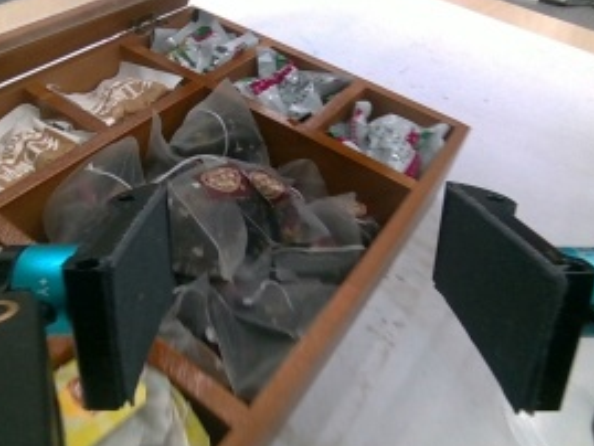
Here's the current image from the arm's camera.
Point to any tea bags, then give the depth in centimeters.
Answer: (237, 221), 18.6 cm
Which one's further back, the point at (438, 365) or the point at (546, 217)?
Answer: It would be the point at (546, 217).
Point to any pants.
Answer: I can't tell, because I don't see any pants.
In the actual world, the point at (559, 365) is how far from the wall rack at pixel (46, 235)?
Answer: I don't see any wall rack in this image.
Are the camera and the point at (279, 60) more than 12 cm apart?
Answer: yes
